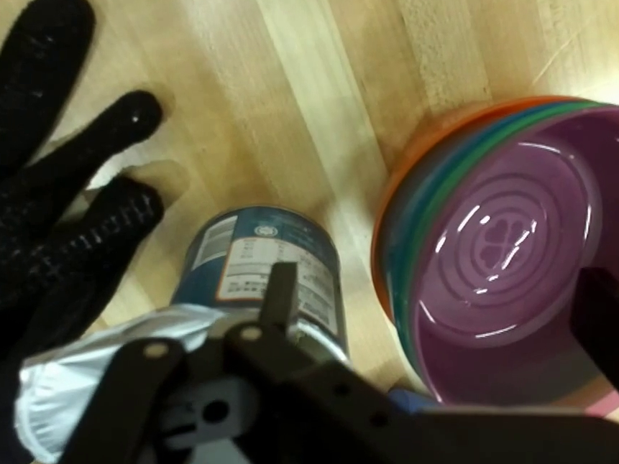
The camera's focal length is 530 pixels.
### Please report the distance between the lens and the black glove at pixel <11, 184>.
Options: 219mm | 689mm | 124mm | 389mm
219mm

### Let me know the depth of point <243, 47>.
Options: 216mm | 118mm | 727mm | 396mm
216mm

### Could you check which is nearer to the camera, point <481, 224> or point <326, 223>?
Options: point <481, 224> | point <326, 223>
point <481, 224>

